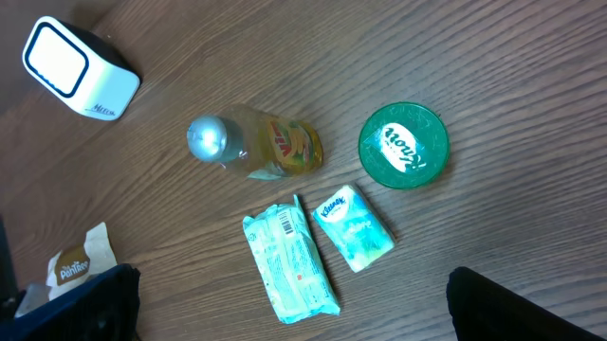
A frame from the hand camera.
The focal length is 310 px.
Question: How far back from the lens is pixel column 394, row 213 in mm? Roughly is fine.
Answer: Approximately 308 mm.

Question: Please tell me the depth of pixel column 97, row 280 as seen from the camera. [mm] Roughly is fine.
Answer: Approximately 78 mm.

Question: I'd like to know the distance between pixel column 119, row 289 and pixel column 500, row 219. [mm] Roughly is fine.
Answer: Approximately 294 mm.

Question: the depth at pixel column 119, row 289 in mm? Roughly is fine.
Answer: Approximately 85 mm.

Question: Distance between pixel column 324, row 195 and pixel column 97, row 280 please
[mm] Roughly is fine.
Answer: Approximately 272 mm.

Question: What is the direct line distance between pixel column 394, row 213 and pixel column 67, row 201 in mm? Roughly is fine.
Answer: Approximately 543 mm.

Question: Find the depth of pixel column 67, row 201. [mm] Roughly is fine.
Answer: Approximately 528 mm.

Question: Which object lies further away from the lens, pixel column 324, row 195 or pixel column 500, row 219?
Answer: Pixel column 324, row 195.

